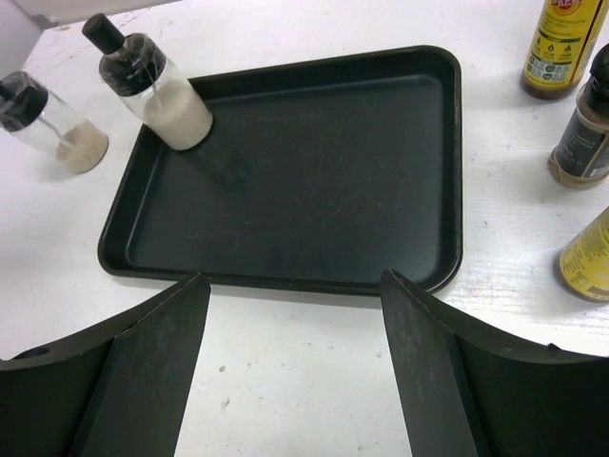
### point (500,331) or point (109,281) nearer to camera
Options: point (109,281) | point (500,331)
point (500,331)

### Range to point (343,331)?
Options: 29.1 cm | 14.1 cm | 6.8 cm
29.1 cm

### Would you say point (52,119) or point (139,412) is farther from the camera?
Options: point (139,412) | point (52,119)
point (52,119)

